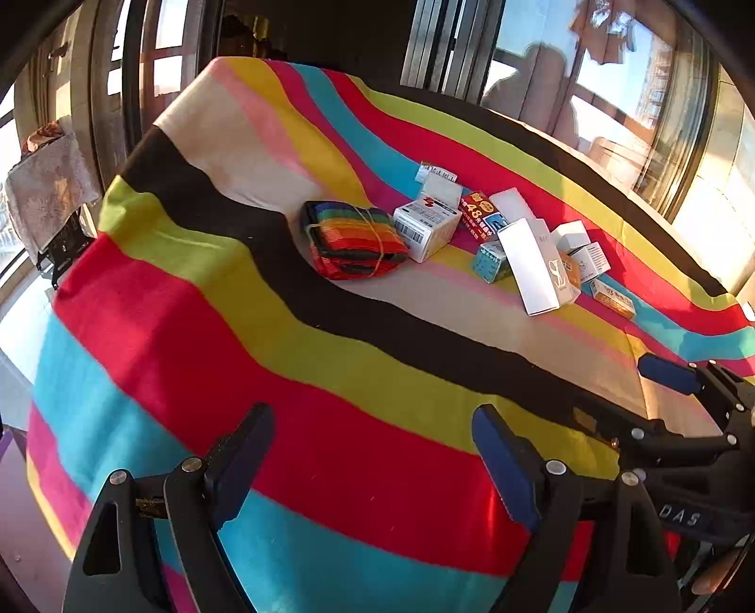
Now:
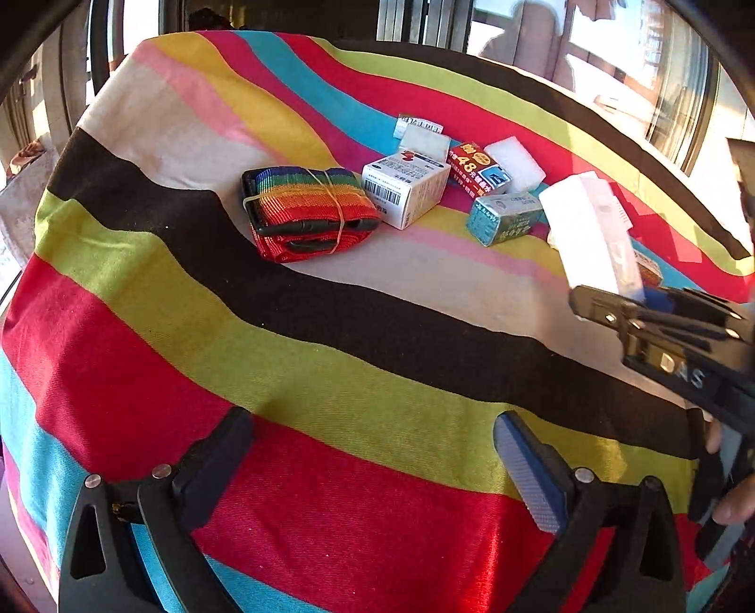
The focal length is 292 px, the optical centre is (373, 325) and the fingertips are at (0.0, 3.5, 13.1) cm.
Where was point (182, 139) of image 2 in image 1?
[248, 160]
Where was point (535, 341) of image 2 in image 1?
[519, 356]
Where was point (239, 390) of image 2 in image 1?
[301, 373]
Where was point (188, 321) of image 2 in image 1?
[262, 316]
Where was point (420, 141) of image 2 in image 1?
[439, 188]
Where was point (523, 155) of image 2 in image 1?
[521, 205]
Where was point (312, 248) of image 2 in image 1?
[357, 271]
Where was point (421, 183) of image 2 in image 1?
[439, 227]
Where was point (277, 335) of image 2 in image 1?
[330, 334]
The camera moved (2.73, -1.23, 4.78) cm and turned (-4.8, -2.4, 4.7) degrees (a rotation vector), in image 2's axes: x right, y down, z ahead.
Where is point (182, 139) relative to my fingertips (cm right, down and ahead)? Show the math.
Same point in image 1: (248, 160)
Lens distortion: too large to triangulate
Estimated depth ≈ 14.1 cm
Right of the camera ≈ -13.5 cm
Down from the camera ≈ -13.1 cm
Offset = (right, down, depth) − fingertips = (-13.5, -13.1, 14.1) − (0.0, 3.5, 13.1) = (-13.5, -16.6, 1.0) cm
Between the fingers? no
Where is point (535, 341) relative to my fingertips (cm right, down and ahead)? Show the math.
Same point in image 1: (519, 356)
Lens distortion: noticeable, but triangulation still works here
Without the rotation = (519, 356) rotated by (4.8, 2.4, -4.7) degrees = (535, 319)
Parallax in y = 319 − 341 = -22 px
Pixels from centre = 319 − 325 = -6 px
Depth = (focal length × move down − pixels from centre × move ahead) ÷ parallax = (292 × (-1.23) − (-6) × 4.78) ÷ (-22) = (-359.16 − (-28.68)) ÷ (-22) = -330.48 ÷ (-22) = 15.0 cm
Right of the camera ≈ 9.4 cm
Down from the camera ≈ 1.0 cm
Offset = (right, down, depth) − fingertips = (9.4, 1.0, 15.0) − (0.0, 3.5, 13.1) = (9.4, -2.5, 1.9) cm
Between the fingers? no
